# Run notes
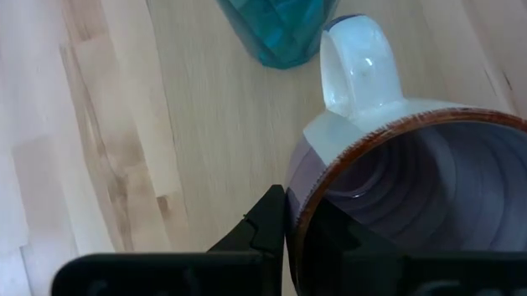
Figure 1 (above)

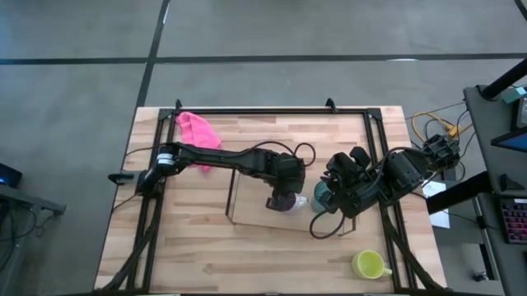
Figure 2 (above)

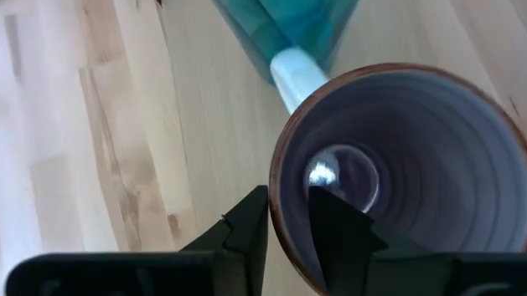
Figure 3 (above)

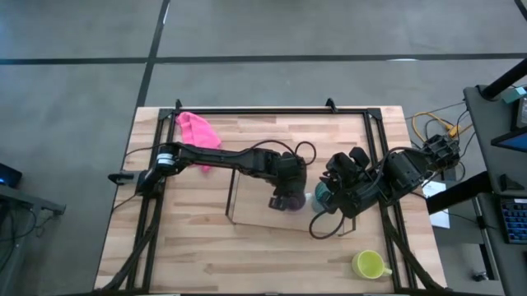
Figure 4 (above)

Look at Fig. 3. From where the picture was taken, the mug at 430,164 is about 11.8 cm away.
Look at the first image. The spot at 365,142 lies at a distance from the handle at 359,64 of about 3.0 cm.
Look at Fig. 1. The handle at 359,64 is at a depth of 9.0 cm.
